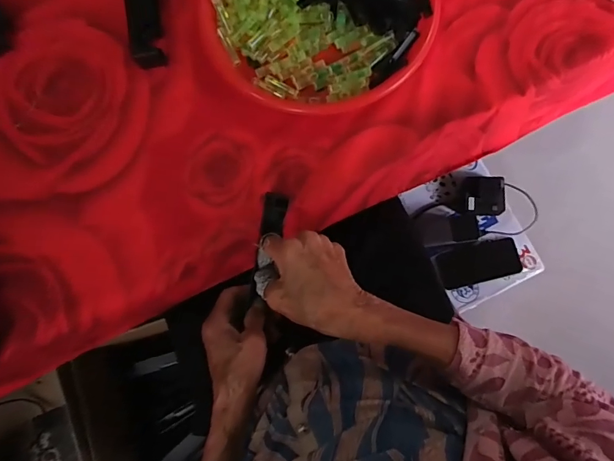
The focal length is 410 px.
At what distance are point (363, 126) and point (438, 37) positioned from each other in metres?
0.136

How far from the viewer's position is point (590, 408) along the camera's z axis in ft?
0.978

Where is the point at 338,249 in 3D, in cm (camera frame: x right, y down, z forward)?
(3.1, 1.9, 39.5)

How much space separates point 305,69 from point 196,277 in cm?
26.1

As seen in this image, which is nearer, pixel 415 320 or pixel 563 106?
pixel 415 320

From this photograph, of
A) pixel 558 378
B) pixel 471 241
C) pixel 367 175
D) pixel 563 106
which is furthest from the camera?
pixel 471 241

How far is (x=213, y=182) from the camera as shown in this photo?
0.453 meters

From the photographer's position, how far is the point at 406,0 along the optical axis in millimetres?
461

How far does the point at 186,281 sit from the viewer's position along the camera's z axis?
1.525ft

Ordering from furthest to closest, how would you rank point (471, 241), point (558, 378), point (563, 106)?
point (471, 241) → point (563, 106) → point (558, 378)

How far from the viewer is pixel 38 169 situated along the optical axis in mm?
474

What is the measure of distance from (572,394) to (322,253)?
0.244 meters

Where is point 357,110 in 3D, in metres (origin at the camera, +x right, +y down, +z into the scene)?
(0.056, -0.128, 0.454)

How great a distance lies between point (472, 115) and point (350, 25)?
166 mm

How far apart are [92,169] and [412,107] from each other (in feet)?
1.179

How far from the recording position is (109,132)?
488 mm

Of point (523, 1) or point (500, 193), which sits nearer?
point (523, 1)

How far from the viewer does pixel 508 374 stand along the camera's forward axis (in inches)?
13.56

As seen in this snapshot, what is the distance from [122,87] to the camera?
0.492m

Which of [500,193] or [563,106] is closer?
[563,106]

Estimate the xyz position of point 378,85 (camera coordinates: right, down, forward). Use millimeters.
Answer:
(78, -156, 454)

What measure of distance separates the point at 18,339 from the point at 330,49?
0.451 m

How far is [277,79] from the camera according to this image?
0.470 meters
